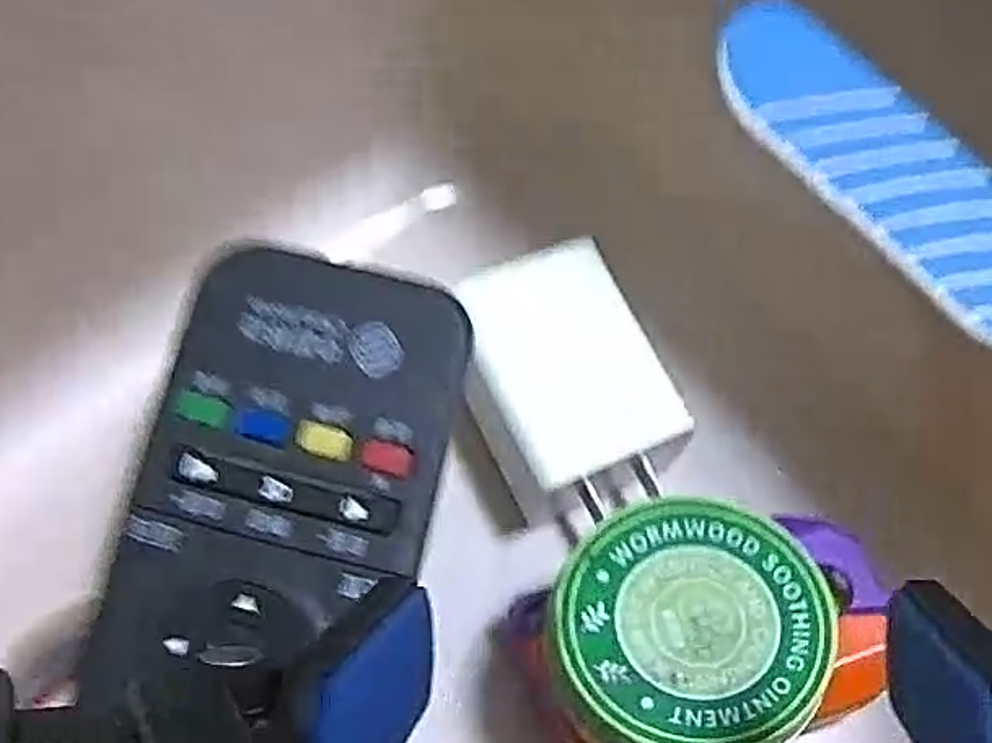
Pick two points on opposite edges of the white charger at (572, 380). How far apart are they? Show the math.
Real span: about 3.8 cm
Edges: (480, 431), (649, 340)
Apparent span = sqrt((649 - 480)^2 + (431 - 340)^2) = 192 px
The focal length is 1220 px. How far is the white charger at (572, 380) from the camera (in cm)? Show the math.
Distance from the camera = focal length * real span / apparent span = 1220 * 3.8 / 192 = 24.1 cm
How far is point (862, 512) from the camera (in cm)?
25.3
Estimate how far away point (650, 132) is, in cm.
24.4
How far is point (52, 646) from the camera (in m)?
0.192
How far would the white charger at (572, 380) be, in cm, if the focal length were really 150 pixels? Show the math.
Distance from the camera = focal length * real span / apparent span = 150 * 3.8 / 192 = 3.0 cm
